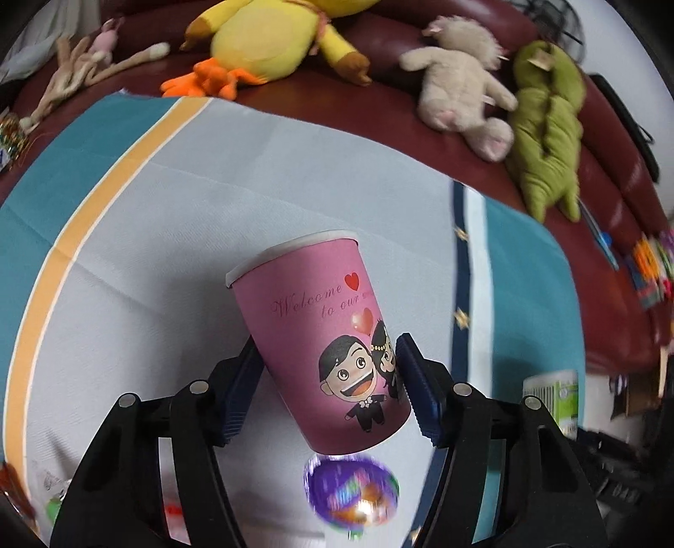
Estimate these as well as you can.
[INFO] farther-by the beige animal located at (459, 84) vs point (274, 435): 27 centimetres
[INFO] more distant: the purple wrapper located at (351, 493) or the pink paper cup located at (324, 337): the purple wrapper
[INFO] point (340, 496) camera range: 10 centimetres
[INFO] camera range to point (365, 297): 9 centimetres
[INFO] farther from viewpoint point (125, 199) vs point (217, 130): point (217, 130)
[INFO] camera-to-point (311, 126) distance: 25 centimetres
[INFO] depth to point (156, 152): 20 centimetres
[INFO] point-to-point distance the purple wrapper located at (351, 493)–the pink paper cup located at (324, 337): 10 centimetres
